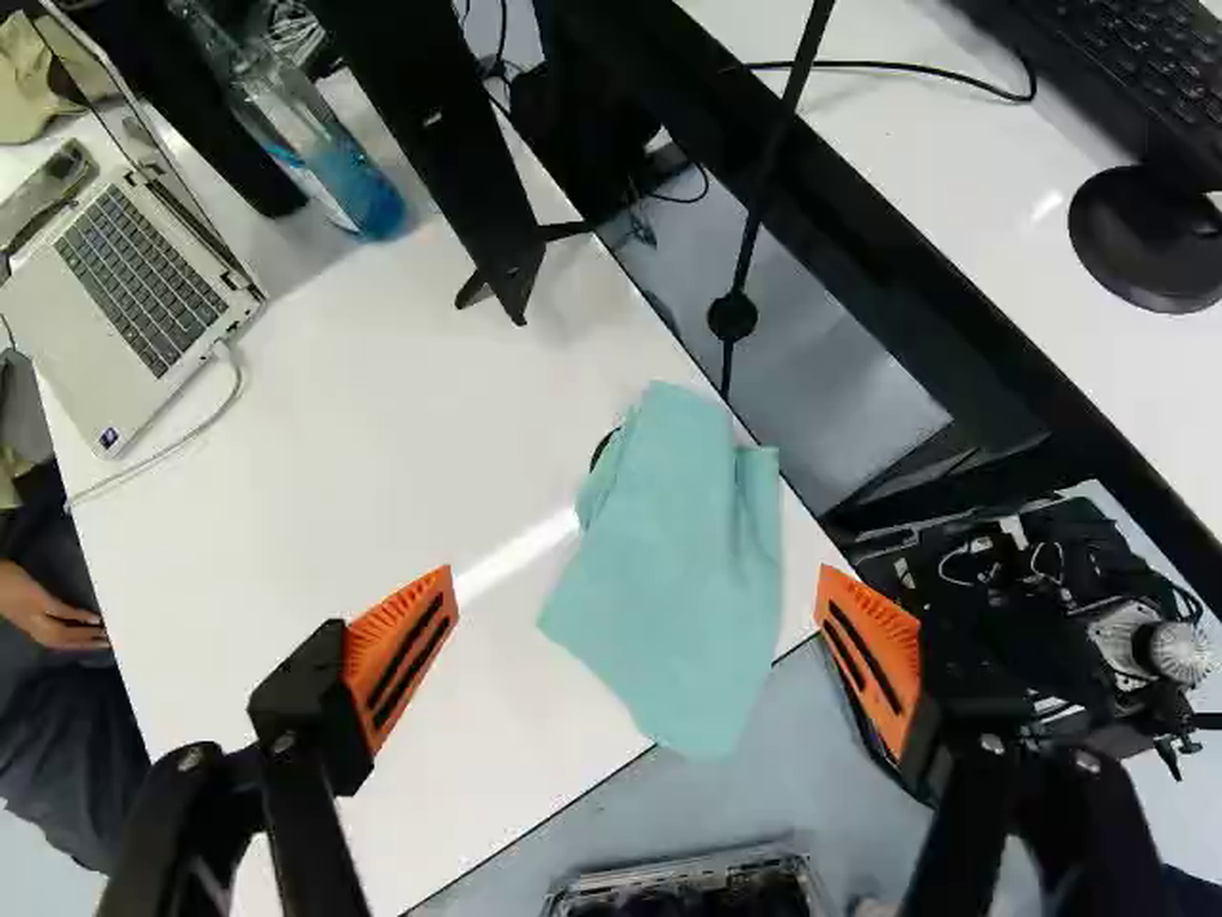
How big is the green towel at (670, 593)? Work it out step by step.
True size ≈ 24.1 cm
Edges: (632, 713), (727, 415)
Apparent size = √((727 - 632)² + (713 - 415)²) = 313 px
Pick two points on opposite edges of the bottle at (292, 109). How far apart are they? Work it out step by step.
True size ≈ 6.5 cm
Edges: (256, 140), (316, 89)
Apparent size = √((316 - 256)² + (140 - 89)²) = 79 px
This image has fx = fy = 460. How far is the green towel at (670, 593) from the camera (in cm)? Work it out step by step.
Distance from the camera = focal length · true size / apparent size = 460 · 24.1 / 313 = 35.4 cm
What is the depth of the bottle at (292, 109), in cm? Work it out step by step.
Distance from the camera = focal length · true size / apparent size = 460 · 6.5 / 79 = 37.8 cm
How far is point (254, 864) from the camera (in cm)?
35.4
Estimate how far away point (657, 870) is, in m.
1.019
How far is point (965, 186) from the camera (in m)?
0.247
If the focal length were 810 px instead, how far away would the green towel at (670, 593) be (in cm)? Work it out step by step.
Distance from the camera = focal length · true size / apparent size = 810 · 24.1 / 313 = 62.4 cm
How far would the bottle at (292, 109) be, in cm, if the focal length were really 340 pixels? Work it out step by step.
Distance from the camera = focal length · true size / apparent size = 340 · 6.5 / 79 = 28.0 cm
